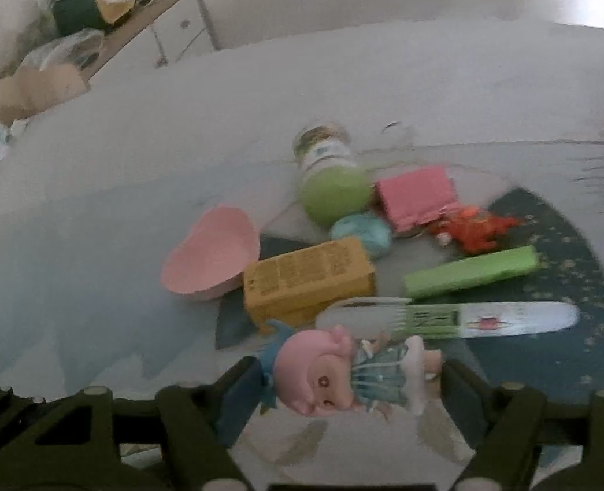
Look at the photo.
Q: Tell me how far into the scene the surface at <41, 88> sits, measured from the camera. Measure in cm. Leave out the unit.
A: 67.1
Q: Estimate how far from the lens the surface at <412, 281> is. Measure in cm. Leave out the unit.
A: 22.8
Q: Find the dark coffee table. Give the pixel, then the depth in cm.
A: dark coffee table not visible
